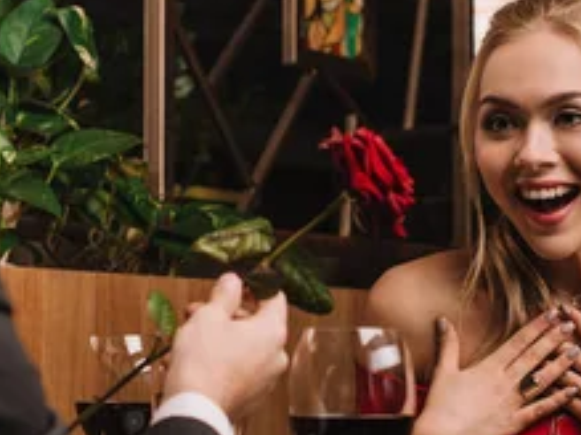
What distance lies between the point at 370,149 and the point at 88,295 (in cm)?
52

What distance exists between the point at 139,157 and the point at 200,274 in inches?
9.4

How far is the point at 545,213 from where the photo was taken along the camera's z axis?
7.30 feet

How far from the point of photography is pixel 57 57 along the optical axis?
2.56 metres

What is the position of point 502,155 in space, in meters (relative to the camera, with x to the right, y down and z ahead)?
(0.25, -0.07, 2.25)

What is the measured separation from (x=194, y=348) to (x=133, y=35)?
1.81 metres

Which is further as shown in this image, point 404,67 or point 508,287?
point 404,67

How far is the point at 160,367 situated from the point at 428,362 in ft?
2.67

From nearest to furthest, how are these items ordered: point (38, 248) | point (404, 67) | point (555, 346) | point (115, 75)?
1. point (555, 346)
2. point (38, 248)
3. point (115, 75)
4. point (404, 67)

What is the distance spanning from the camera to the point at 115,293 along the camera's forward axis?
2.45 m

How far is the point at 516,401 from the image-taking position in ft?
7.02

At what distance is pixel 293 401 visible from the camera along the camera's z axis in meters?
1.45

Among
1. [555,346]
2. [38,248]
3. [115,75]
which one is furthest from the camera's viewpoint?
[115,75]

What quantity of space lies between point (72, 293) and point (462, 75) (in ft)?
5.17

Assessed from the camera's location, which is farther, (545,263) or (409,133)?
(409,133)

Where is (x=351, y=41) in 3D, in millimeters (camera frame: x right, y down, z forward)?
(108, -311, 3399)

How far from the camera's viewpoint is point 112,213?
2494 millimetres

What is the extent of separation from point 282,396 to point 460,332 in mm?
406

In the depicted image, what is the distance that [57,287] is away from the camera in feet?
7.68

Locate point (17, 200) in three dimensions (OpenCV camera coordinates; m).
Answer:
(-0.31, -0.02, 2.21)

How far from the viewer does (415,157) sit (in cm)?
383

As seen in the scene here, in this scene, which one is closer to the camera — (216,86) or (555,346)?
(555,346)

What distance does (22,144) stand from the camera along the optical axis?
2440 millimetres
